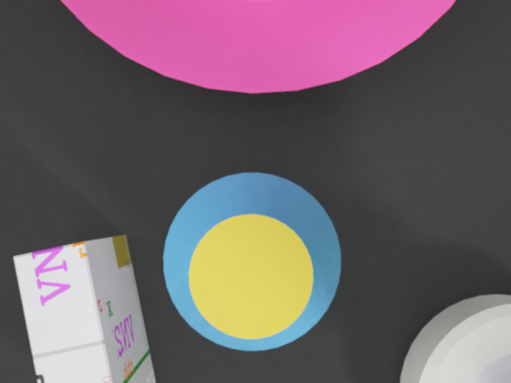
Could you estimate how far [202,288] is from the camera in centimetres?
13.6

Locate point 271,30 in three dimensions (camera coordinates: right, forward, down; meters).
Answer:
(0.008, 0.276, -0.078)

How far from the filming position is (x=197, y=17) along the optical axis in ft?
0.91

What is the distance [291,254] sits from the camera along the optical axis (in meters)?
0.14

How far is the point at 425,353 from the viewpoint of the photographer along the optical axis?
0.26 metres

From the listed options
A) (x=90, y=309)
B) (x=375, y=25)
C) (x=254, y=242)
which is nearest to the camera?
(x=254, y=242)

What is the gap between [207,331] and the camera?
173mm

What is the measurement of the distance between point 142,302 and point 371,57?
0.16 m

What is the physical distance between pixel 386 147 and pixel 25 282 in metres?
0.18

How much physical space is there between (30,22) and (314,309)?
0.697 feet

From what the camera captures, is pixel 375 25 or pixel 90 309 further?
pixel 375 25

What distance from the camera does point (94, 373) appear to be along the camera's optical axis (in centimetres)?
21.0

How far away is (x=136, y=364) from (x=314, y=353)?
8.6cm

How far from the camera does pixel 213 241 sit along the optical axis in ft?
0.45

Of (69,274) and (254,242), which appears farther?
(69,274)

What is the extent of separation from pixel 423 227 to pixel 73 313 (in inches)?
6.67

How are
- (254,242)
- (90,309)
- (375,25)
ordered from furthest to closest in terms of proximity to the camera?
(375,25)
(90,309)
(254,242)

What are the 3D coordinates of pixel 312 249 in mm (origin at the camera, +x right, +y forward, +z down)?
(16, 162, 16)

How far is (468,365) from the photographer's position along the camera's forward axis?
0.802 feet

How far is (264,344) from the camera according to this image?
0.17 m

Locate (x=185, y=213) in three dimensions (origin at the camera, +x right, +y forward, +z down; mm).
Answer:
(-22, 176, 7)

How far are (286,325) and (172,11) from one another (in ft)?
0.62
